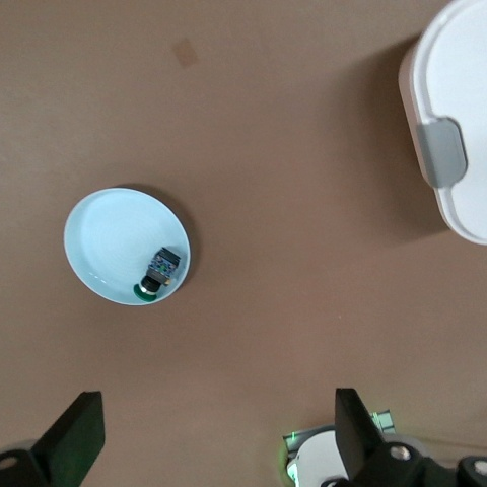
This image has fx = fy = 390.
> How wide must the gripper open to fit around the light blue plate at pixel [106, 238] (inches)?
7.3 inches
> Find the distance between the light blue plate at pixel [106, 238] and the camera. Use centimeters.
58.6 centimeters
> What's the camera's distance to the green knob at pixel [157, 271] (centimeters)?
57.0 centimeters
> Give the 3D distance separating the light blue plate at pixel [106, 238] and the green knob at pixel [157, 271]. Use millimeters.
95 millimeters
